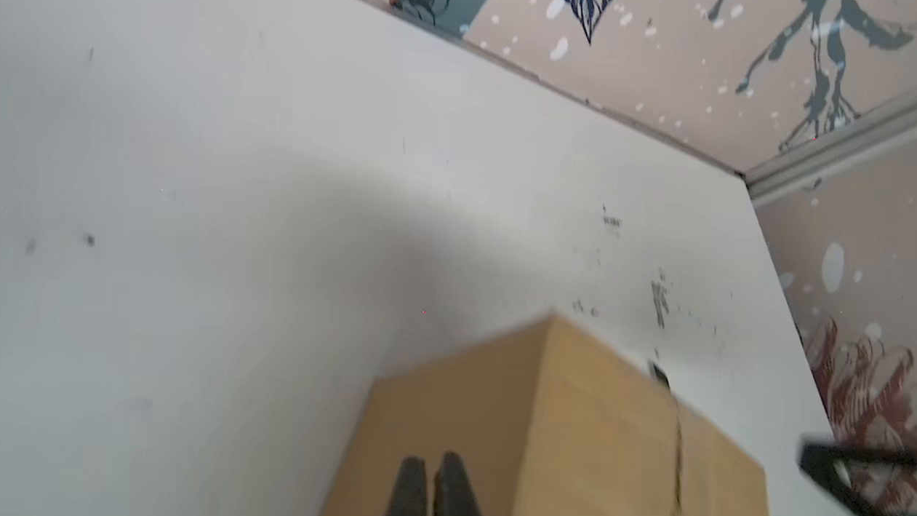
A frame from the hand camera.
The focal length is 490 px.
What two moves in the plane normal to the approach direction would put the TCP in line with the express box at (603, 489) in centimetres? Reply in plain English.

Move the gripper 6.2 centimetres to the right and 7.4 centimetres down.

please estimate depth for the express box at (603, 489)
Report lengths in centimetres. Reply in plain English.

It's 17.0 centimetres away.

